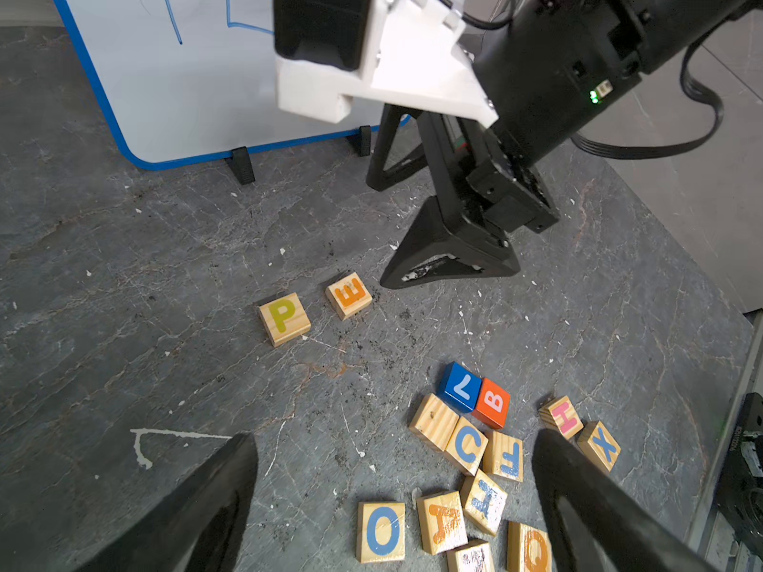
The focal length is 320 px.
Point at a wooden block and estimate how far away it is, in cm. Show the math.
Position in the image: (382, 517)
Opposite edges: (358, 532), (404, 532)
Span in the image = 404 - 358 = 46 px
Actual span ~ 3.1 cm
Depth = focal length * actual span / span in the image = 320 * 3.1 / 46 = 21.6 cm
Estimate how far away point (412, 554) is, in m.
0.223
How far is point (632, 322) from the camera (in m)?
0.420
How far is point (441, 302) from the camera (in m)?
0.325
